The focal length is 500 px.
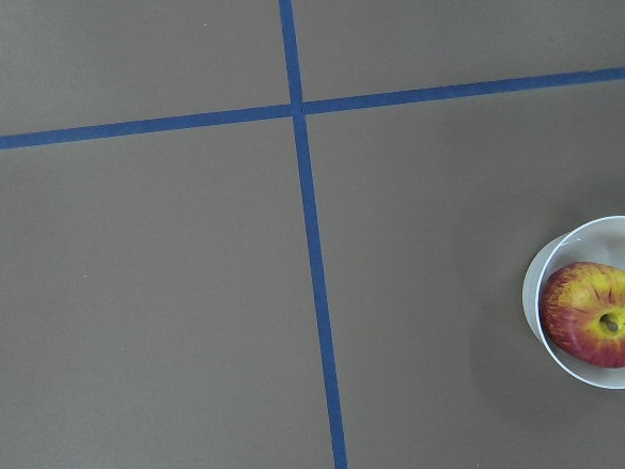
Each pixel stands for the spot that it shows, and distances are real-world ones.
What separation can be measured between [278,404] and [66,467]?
169 millimetres

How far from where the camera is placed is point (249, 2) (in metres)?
0.38

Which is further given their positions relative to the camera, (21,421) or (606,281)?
(21,421)

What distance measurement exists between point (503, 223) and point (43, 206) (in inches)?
14.02

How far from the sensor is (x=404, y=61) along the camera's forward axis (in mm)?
387

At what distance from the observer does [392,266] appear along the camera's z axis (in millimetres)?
387

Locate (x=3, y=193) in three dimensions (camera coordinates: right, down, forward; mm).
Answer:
(-236, -31, 374)

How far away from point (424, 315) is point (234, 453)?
0.595 ft

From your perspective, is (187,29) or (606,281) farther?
(187,29)

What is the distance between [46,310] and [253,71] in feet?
0.80

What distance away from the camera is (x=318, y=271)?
38.5 cm

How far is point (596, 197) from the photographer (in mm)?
393

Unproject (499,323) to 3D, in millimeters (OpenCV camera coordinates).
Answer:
(146, 69, 390)

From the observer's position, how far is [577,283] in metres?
0.34

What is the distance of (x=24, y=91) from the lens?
375 mm

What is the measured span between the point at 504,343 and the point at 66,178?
1.187 ft

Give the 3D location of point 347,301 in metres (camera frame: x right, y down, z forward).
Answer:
(0.027, 0.052, 0.386)

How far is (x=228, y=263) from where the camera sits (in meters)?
0.38

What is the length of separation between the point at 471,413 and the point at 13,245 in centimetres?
37.7

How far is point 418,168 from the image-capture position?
0.39m

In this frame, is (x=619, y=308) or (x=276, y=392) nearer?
(x=619, y=308)
